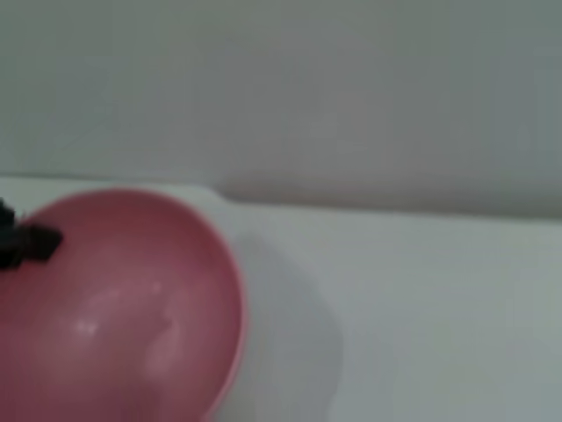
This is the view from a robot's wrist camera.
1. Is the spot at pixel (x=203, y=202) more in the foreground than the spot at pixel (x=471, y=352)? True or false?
False
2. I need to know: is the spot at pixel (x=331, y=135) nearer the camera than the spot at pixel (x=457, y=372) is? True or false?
False
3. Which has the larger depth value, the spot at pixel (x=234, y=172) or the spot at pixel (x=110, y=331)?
The spot at pixel (x=234, y=172)
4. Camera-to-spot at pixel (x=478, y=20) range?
34.6cm
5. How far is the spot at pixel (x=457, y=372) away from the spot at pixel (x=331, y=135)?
21.3cm
